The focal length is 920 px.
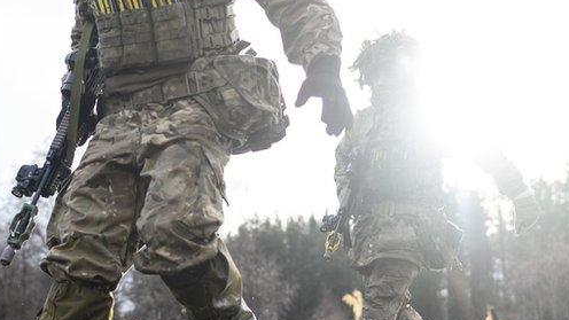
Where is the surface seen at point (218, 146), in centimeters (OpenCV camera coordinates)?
(-26, -5, 366)

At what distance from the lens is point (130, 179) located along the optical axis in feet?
11.8

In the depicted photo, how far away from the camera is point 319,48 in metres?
3.55

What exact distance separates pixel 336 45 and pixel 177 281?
1.09 m

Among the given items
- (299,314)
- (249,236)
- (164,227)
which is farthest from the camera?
(299,314)

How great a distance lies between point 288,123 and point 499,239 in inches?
1785

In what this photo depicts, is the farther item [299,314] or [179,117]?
[299,314]

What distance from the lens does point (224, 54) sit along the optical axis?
3.74 m

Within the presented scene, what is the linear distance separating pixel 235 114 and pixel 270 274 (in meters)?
26.4

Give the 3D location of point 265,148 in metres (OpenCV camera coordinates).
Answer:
(-0.08, -0.05, 3.93)

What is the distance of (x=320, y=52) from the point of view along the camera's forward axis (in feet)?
11.6

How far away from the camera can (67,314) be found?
330cm

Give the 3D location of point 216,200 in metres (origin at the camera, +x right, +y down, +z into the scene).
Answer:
(-0.26, 0.15, 3.56)

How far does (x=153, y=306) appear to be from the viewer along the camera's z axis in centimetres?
2448

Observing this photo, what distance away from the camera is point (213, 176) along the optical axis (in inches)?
140

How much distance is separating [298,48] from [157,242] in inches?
37.2

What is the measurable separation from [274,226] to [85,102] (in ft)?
142

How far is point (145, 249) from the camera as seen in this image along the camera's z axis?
11.3 ft

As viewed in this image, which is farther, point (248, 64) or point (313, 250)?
point (313, 250)

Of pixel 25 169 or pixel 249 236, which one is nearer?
pixel 25 169

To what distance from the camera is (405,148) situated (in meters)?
5.89

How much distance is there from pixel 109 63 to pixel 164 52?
0.26m

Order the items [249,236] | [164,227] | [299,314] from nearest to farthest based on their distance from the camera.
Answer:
[164,227] → [249,236] → [299,314]
